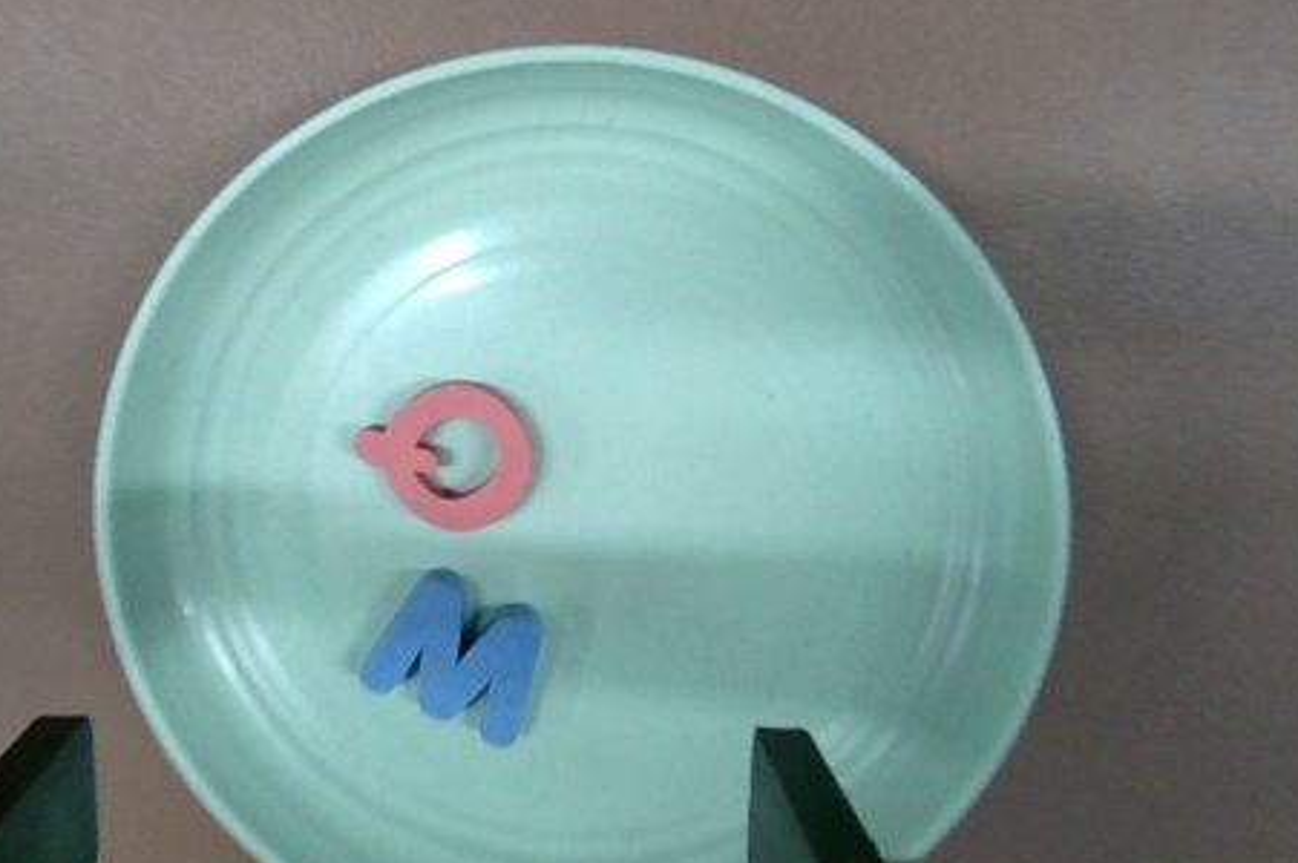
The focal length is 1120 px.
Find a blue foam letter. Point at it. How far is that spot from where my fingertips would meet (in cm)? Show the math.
Where the fingertips would meet: pixel (425, 782), depth ≈ 16.4 cm
Blue foam letter: pixel (496, 671), depth ≈ 25.0 cm
Forward = object depth - fingertip depth = 25.0 - 16.4 = 8.6 cm
Right of the fingertips ≈ 1.1 cm
Down from the fingertips ≈ 0.8 cm
Total distance = √(forward² + right² + down²) = √(8.6² + 1.1² + 0.8²) = 8.7 cm
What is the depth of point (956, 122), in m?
0.236
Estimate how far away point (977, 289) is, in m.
0.214
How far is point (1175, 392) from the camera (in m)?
0.240
